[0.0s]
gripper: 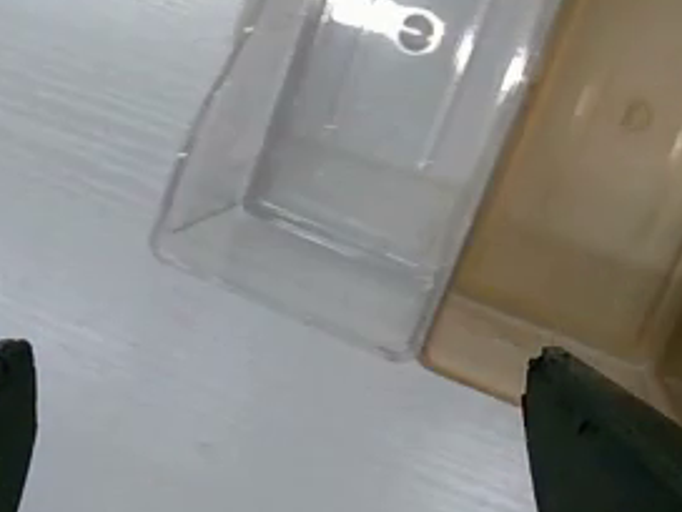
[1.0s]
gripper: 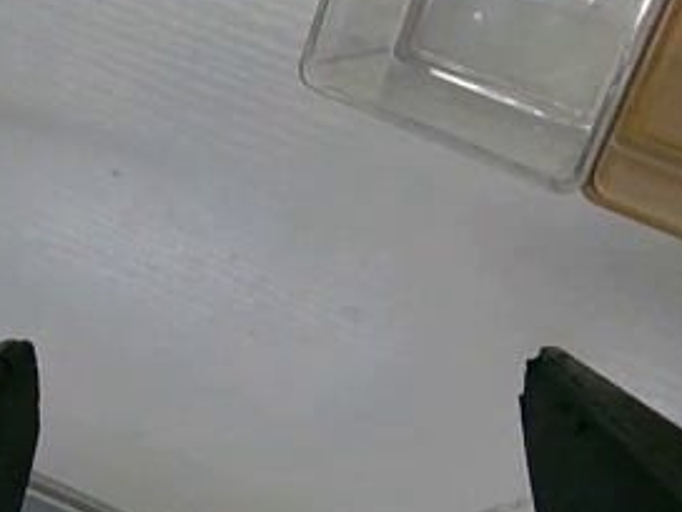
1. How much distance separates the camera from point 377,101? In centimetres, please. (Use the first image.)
31.8
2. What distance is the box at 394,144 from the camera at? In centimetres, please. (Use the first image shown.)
32.0
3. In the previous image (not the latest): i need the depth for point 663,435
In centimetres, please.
10.6
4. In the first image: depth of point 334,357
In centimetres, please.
34.0
